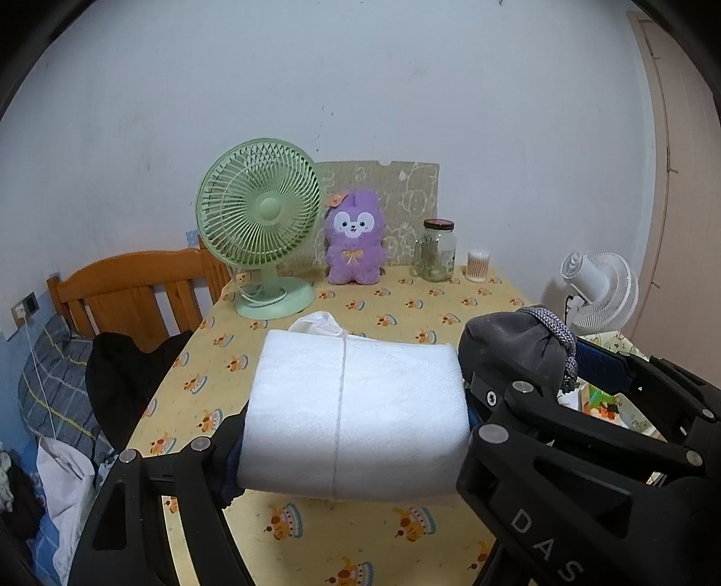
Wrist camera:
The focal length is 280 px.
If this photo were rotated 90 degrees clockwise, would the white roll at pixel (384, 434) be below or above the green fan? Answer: below
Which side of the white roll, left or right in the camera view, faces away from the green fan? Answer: right
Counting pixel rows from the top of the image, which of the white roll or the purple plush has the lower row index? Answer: the purple plush
